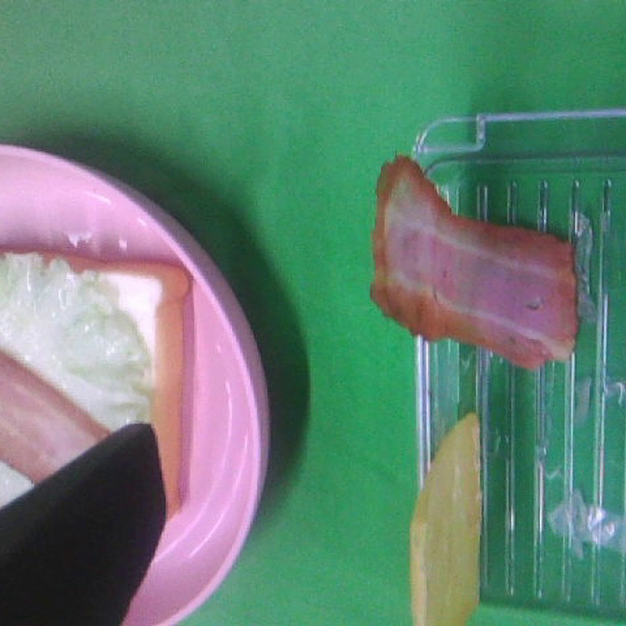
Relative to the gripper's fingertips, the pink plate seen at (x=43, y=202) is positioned 14 cm left, 1 cm up and 17 cm forward.
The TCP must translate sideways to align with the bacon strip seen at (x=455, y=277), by 2 cm right.
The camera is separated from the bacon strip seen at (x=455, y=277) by 23 cm.
